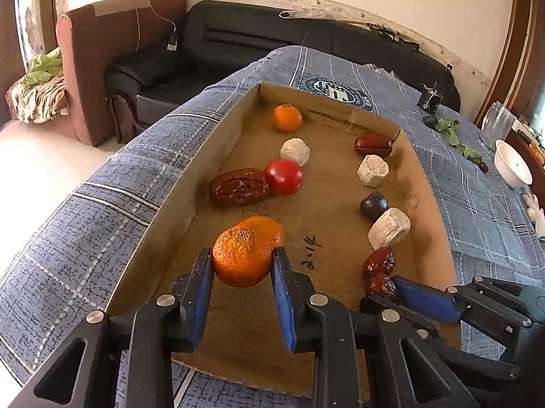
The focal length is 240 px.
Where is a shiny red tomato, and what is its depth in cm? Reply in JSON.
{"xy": [283, 175], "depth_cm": 17.9}
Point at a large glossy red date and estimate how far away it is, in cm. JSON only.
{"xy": [240, 187], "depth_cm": 17.2}
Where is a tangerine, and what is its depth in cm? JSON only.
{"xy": [286, 117], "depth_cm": 25.2}
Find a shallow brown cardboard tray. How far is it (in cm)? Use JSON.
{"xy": [243, 348], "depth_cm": 11.3}
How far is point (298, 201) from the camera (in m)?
0.194
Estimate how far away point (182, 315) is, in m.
0.073
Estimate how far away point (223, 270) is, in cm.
10.7
